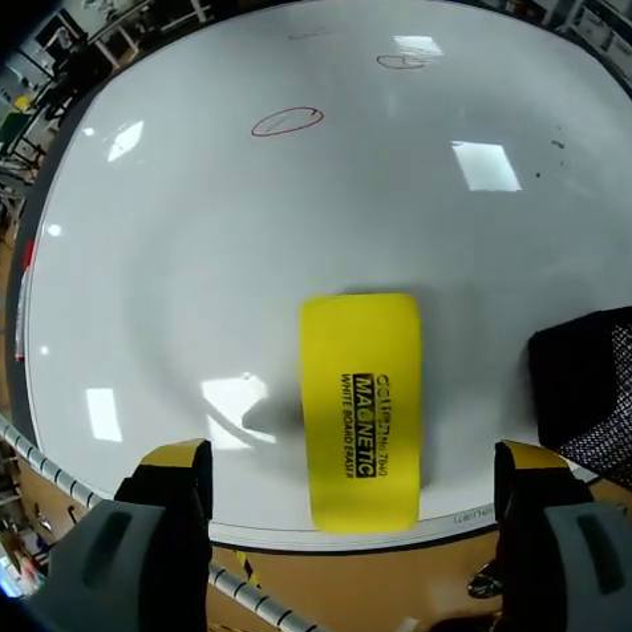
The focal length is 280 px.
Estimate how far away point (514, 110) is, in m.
0.148
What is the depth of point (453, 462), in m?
0.131
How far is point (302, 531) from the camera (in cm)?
13.0
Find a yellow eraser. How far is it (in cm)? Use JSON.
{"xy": [360, 339], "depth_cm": 11.1}
